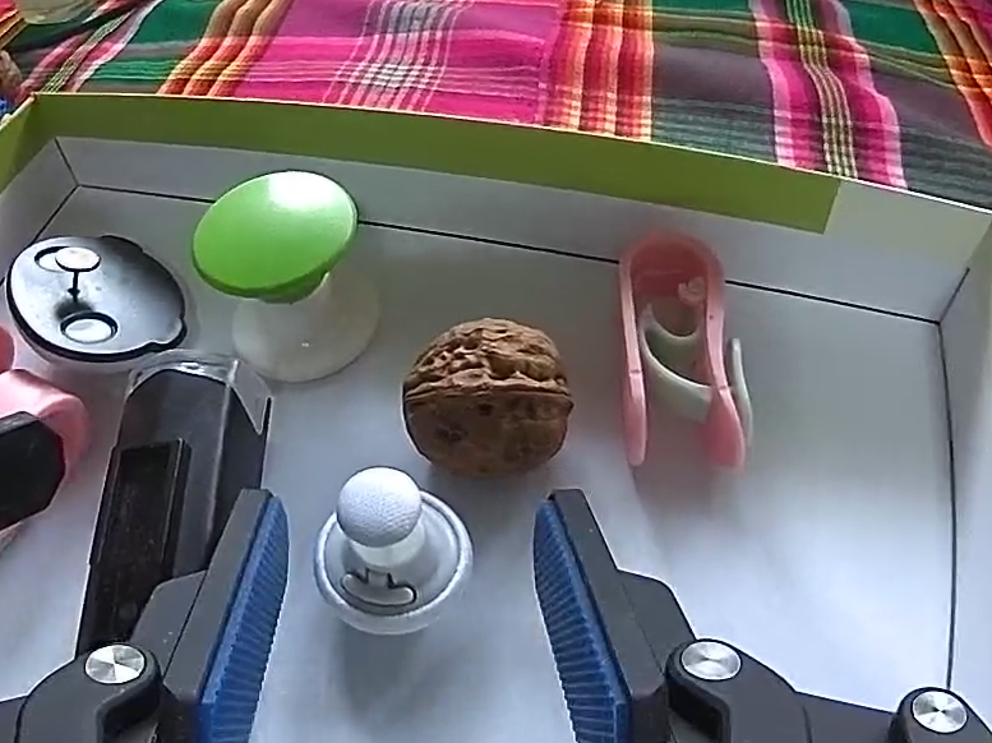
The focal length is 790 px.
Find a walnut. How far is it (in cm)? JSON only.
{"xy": [489, 396], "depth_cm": 12.9}
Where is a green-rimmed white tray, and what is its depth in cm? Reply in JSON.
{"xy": [984, 381], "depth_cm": 12.1}
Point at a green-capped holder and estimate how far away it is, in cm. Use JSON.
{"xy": [276, 240], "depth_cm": 14.9}
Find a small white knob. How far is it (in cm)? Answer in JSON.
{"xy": [388, 532], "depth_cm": 11.1}
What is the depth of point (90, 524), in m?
0.15
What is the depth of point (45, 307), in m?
0.16
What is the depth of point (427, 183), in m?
0.17
